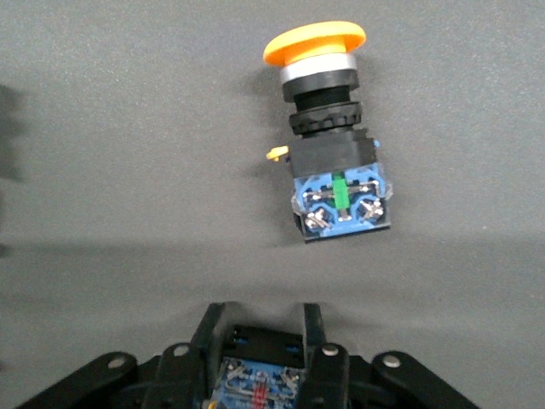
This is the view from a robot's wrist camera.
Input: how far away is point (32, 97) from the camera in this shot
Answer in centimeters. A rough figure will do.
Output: 16 centimeters or so.
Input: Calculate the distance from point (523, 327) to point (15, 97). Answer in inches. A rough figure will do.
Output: They're about 10 inches apart.
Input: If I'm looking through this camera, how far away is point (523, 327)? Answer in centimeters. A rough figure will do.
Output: 16 centimeters from the camera.
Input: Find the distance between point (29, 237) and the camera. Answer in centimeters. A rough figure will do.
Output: Approximately 16 centimeters.
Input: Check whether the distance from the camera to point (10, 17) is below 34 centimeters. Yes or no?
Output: Yes.
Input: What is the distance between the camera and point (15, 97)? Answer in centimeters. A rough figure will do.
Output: It's about 16 centimeters away.
